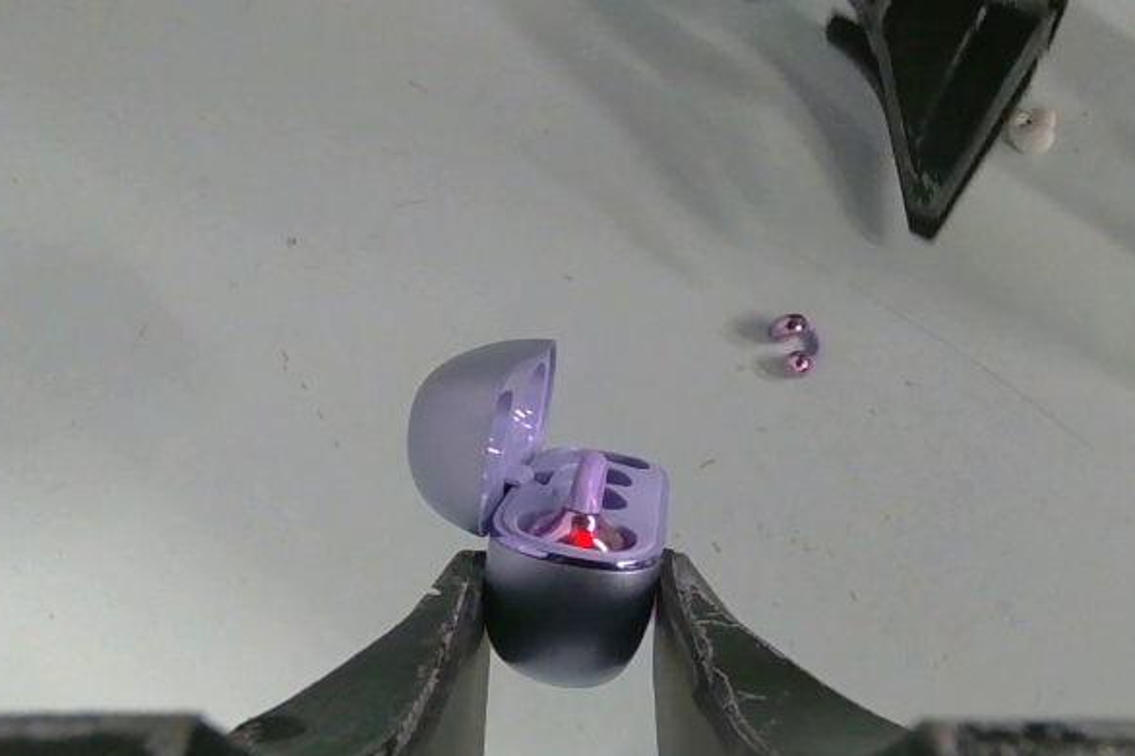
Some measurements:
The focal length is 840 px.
1. Which sideways nudge to the purple earbud near (791, 328) is the risky one with the lid nearby, left or right from the camera's view?
left
2. When the purple earbud near (791, 328) and the lid are slid together sideways, which edge of the purple earbud near (791, 328) makes contact, left or right?
left
3. For an observer way out past the purple earbud near (791, 328) and the lid, facing the camera, which would be the foreground object, the purple earbud near (791, 328) or the lid?
the purple earbud
4. Sorting objects by depth in ascending order, with depth measured from the camera, which comes last, the lid or the purple earbud near (791, 328)?
the purple earbud
